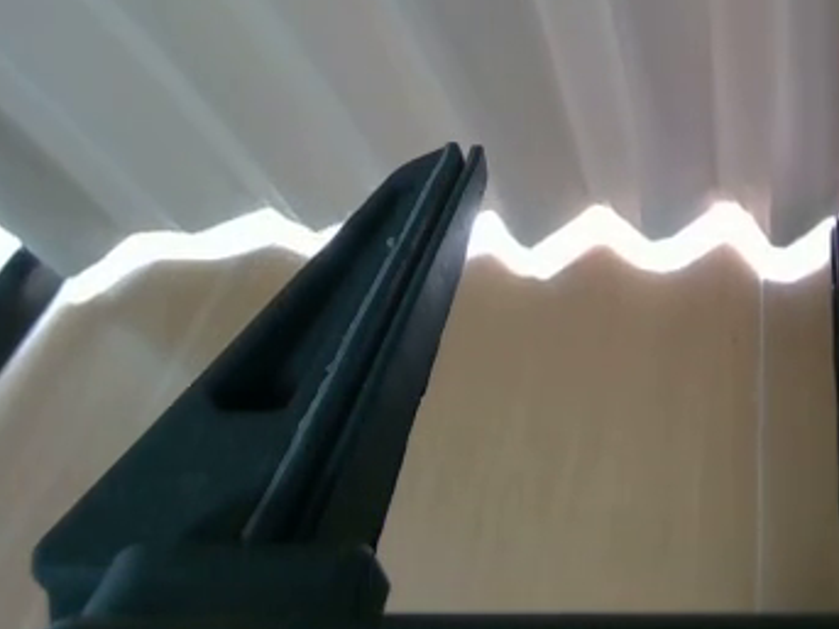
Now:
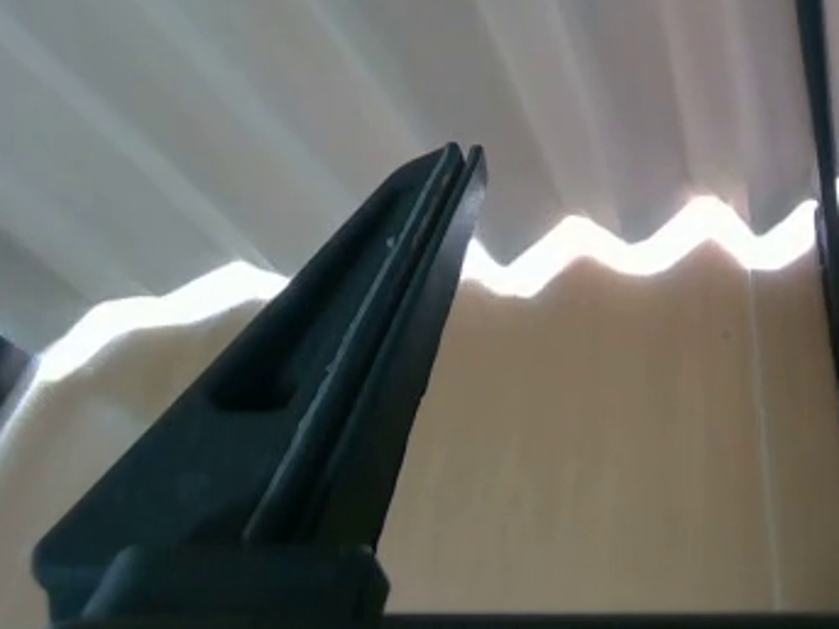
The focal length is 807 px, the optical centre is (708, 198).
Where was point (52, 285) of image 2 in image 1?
[87, 210]
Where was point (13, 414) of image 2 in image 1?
[35, 331]
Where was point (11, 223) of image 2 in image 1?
[53, 150]
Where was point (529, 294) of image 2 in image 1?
[546, 278]
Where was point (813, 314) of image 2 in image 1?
[821, 331]
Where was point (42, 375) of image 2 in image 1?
[67, 296]
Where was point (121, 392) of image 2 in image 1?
[141, 322]
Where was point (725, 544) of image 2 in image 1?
[713, 544]
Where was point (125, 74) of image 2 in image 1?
[183, 24]
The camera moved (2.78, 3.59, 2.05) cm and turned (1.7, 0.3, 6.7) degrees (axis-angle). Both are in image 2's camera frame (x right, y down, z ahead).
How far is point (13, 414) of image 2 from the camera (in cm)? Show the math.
Match in image 1: (35, 331)
Lens distortion: small
With the camera's turn undone = (35, 331) rotated by (-1.7, -0.3, -6.7) degrees = (45, 435)
Parallax in x = 45 - 13 = 32 px
Pixels from centre = 45 - 708 = -663 px
Depth = (focal length * move right - pixels from centre * move ahead) / parallax = (807 * 2.78 - (-663) * 2.05) / 32 = (2243.46 - (-1359.15)) / 32 = 3602.61 / 32 = 112.6 cm
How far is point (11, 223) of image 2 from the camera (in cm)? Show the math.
Match in image 1: (53, 150)
Lens distortion: small
With the camera's turn undone = (53, 150) rotated by (-1.7, -0.3, -6.7) degrees = (46, 251)
Parallax in x = 46 - 11 = 35 px
Pixels from centre = 46 - 708 = -662 px
Depth = (focal length * move right - pixels from centre * move ahead) / parallax = (807 * 2.78 - (-662) * 2.05) / 35 = (2243.46 - (-1357.1)) / 35 = 3600.56 / 35 = 102.9 cm
